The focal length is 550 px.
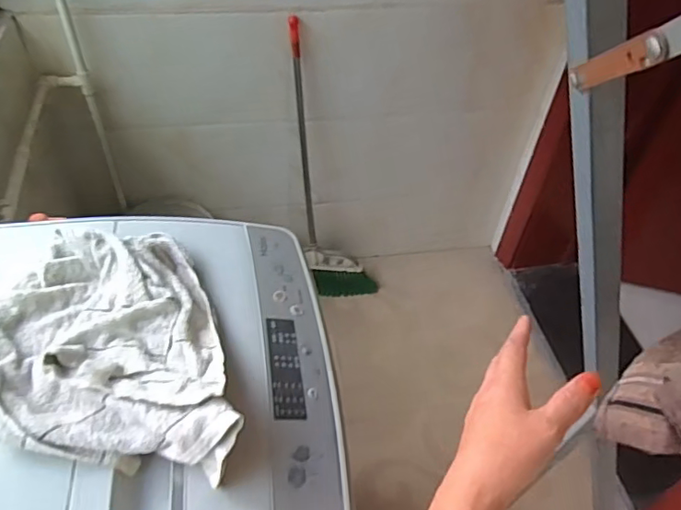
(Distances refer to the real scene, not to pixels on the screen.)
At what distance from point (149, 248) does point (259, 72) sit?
0.980m

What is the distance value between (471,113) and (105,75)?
1060 mm

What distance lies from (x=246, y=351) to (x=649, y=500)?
1.252m

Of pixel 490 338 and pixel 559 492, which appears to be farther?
pixel 490 338

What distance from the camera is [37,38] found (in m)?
1.342

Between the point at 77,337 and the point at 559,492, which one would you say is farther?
the point at 559,492

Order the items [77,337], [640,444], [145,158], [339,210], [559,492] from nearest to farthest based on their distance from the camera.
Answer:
[640,444], [77,337], [559,492], [145,158], [339,210]

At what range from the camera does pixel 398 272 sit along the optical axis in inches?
75.58

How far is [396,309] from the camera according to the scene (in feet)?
6.210

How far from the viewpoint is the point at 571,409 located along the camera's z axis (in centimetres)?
38.7

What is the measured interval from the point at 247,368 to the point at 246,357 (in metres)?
0.015

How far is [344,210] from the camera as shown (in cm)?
177.0

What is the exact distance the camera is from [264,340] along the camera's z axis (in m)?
0.632

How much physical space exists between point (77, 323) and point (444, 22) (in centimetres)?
131.3

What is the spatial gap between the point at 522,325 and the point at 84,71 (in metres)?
1.262

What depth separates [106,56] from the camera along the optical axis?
1.344 meters

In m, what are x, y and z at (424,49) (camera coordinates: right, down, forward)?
(0.237, -0.581, 1.574)

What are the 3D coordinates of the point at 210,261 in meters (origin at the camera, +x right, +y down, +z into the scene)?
(-0.166, 0.009, 0.702)

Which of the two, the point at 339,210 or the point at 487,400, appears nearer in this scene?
the point at 487,400

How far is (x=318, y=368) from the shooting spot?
2.042ft

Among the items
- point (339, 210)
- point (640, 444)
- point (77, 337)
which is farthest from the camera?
point (339, 210)

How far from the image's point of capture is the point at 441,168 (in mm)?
1810

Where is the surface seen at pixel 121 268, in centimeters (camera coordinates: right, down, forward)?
(-25.1, 1.5, 62.8)
